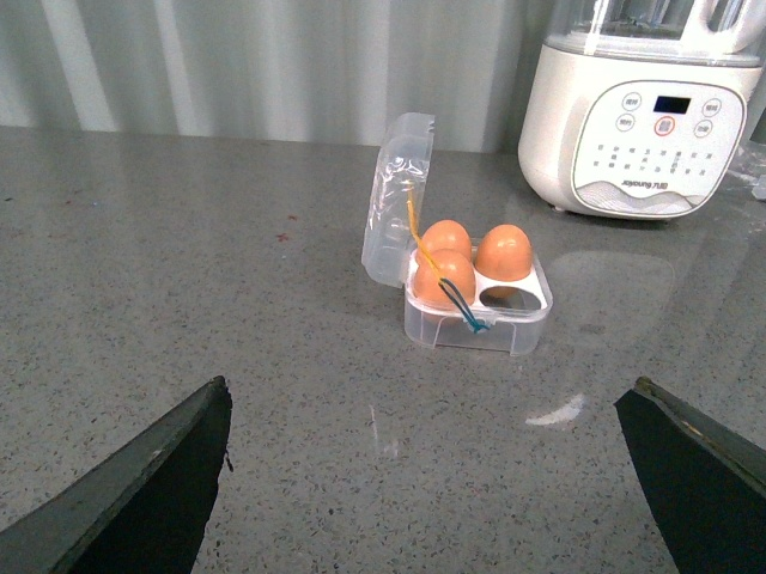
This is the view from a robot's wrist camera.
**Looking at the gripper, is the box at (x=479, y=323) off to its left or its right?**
Right

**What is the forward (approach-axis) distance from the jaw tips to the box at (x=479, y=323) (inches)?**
7.1 inches

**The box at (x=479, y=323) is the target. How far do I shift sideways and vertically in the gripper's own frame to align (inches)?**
Right by 2.1 inches, then down by 4.0 inches

